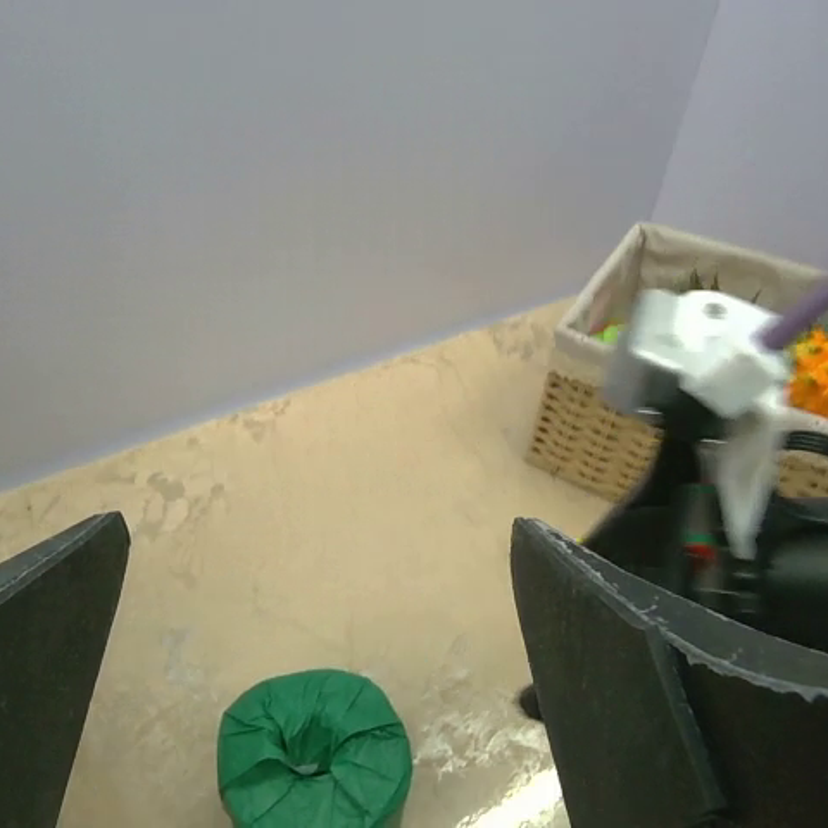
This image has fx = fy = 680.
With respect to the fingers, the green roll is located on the left.
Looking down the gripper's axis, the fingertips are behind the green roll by 5 centimeters.
